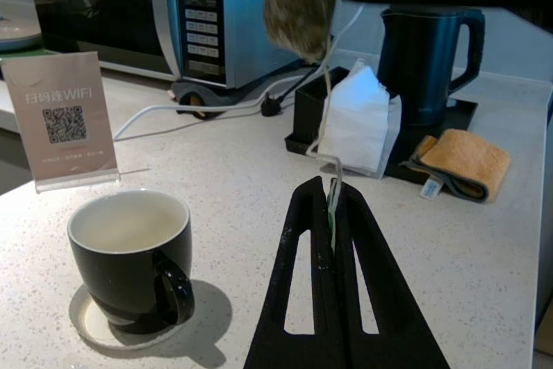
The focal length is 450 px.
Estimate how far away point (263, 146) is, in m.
0.68
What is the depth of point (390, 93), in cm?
75.8
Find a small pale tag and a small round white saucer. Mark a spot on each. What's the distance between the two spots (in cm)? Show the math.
Small pale tag: at (53, 82), depth ~ 50.9 cm
Small round white saucer: at (100, 334), depth ~ 36.9 cm
Offset in the image plane ~ 27.4 cm
Depth offset = 50.9 - 36.9 = 14.0 cm
Total distance = sqrt(offset in the image plane**2 + depth offset**2) = sqrt(27.4**2 + 14.0**2) = 30.8 cm
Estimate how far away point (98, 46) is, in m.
0.89
